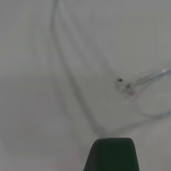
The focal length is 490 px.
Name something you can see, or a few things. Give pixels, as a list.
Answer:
- glasses (162, 77)

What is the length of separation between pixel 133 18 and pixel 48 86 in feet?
0.263

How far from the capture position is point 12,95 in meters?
0.345

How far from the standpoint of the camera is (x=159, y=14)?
366mm

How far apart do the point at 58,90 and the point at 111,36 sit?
5.6cm

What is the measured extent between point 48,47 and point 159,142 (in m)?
0.106

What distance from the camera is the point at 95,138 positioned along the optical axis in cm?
32.1

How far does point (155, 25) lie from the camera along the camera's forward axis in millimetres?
361

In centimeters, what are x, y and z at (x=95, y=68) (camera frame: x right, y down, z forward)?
(0.7, -1.2, 34.8)

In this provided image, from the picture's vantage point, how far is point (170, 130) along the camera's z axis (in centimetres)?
31.8

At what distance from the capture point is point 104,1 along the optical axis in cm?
37.9

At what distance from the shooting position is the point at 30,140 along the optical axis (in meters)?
0.325

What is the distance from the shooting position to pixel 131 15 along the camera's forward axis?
1.209 ft

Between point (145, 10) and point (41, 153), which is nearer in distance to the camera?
point (41, 153)

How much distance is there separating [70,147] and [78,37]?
0.087 m

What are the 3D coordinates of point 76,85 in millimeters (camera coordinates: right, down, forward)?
(-6, 0, 343)
